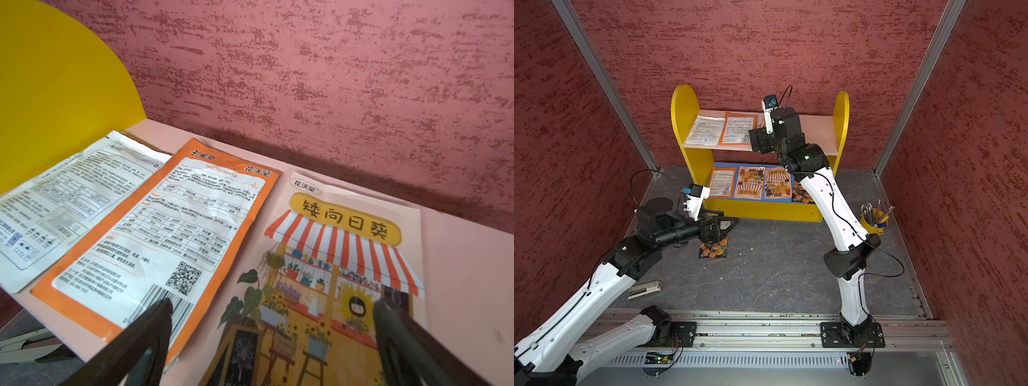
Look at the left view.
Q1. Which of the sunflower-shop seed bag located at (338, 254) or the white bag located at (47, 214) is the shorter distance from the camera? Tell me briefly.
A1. Looks like the sunflower-shop seed bag.

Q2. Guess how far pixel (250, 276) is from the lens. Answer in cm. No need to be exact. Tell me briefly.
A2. Around 14 cm.

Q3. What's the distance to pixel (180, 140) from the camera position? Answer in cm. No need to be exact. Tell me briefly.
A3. Estimated at 27 cm.

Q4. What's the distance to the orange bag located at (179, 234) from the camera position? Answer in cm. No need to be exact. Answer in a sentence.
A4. The camera is 17 cm from the orange bag located at (179, 234).

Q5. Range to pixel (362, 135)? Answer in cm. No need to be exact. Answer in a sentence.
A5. It's roughly 32 cm from the lens.

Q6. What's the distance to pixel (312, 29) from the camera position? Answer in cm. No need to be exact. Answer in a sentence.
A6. That's 26 cm.

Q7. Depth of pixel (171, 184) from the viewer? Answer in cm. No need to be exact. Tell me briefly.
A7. 20 cm.

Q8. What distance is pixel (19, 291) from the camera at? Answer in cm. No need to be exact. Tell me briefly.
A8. Roughly 14 cm.

